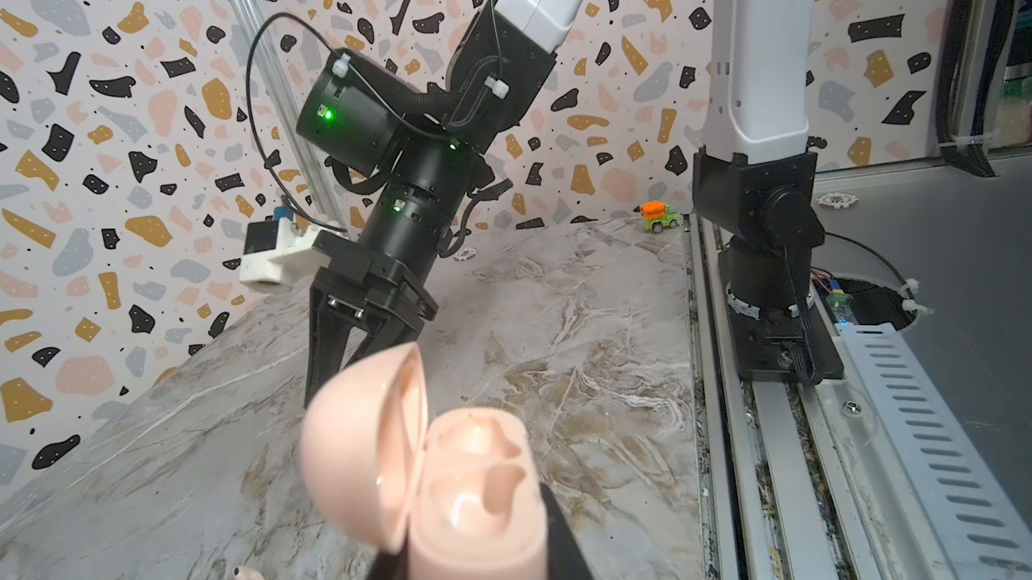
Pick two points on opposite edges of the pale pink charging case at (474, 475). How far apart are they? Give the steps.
Real size: about 3.0 cm
Edge pixels: (381, 550), (526, 434)
Apparent size = sqrt((526 - 381)^2 + (550 - 434)^2) = 186 px
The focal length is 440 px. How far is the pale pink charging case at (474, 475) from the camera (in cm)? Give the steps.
Distance = focal length * real size / apparent size = 440 * 3.0 / 186 = 7.1 cm
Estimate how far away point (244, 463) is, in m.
0.439
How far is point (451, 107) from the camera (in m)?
0.296
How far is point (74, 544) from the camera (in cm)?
40.8
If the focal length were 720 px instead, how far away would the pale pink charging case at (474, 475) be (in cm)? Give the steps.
Distance = focal length * real size / apparent size = 720 * 3.0 / 186 = 11.6 cm
